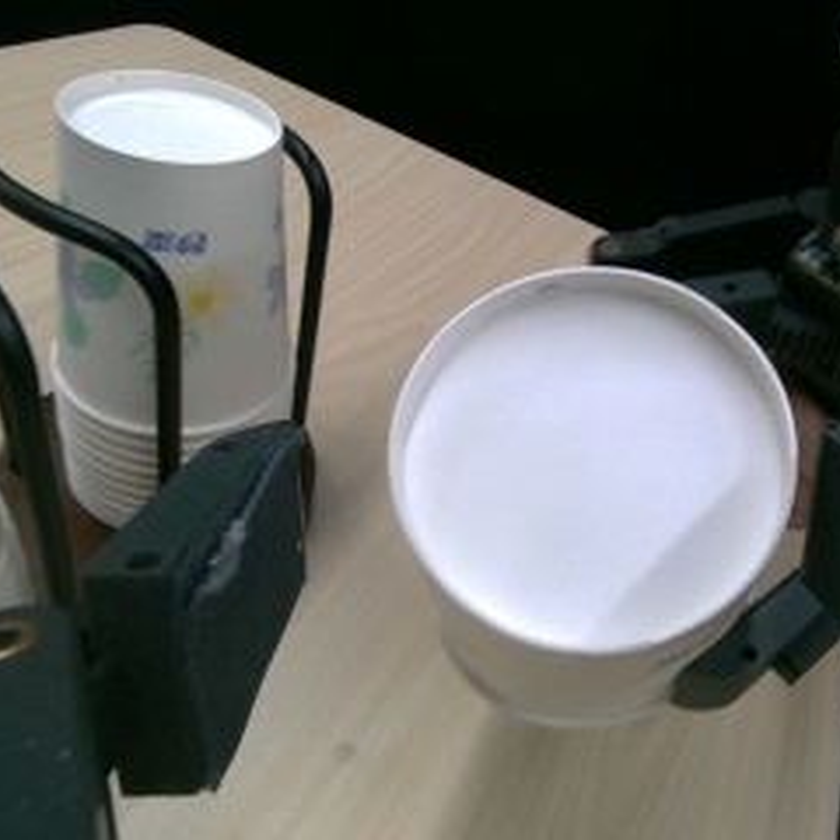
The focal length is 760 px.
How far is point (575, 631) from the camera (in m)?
0.094
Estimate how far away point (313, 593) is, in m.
0.265
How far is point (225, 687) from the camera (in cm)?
7.5
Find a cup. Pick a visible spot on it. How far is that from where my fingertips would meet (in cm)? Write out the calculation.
Where the fingertips would meet: pixel (548, 470), depth ≈ 11.4 cm
Cup: pixel (593, 442), depth ≈ 10.3 cm
Ahead = object depth − fingertip depth = 10.3 − 11.4 = -1.1 cm
Right of the fingertips ≈ 0.5 cm
Down from the fingertips ≈ -0.4 cm
Total distance = √(ahead² + right² + down²) = √((-1.1)² + 0.5² + (-0.4)²) = 1.3 cm
